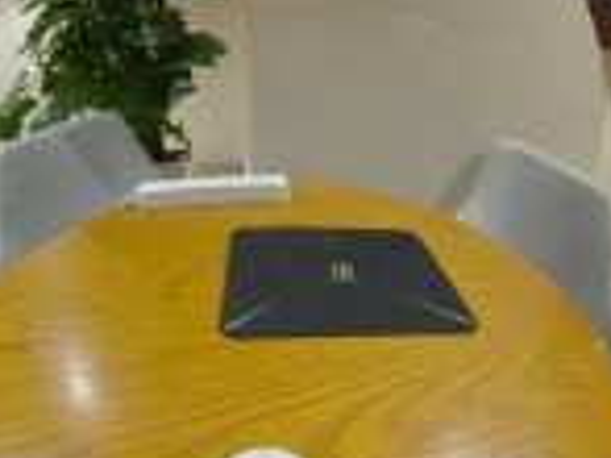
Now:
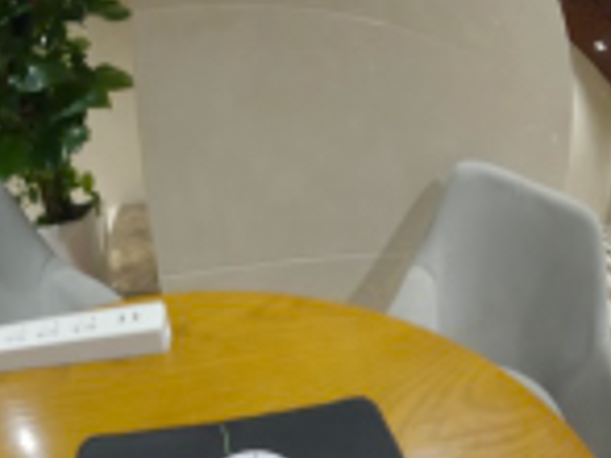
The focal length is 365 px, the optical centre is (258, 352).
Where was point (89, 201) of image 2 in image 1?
[180, 148]
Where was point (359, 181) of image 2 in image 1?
[419, 145]
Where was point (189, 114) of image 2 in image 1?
[290, 78]
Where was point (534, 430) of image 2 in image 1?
[525, 275]
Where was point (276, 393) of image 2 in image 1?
[357, 224]
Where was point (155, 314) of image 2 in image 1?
[281, 179]
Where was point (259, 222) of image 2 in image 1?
[338, 167]
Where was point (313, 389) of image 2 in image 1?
[380, 226]
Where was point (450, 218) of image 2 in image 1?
[489, 181]
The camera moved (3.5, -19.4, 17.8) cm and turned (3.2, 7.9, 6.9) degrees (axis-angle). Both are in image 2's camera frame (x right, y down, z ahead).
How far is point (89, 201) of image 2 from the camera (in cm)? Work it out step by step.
Match in image 1: (180, 148)
Lens distortion: too large to triangulate
Depth by eye: about 146.1 cm
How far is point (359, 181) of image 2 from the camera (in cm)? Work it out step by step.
Match in image 1: (419, 145)
Lens distortion: too large to triangulate
Depth by eye: about 77.4 cm
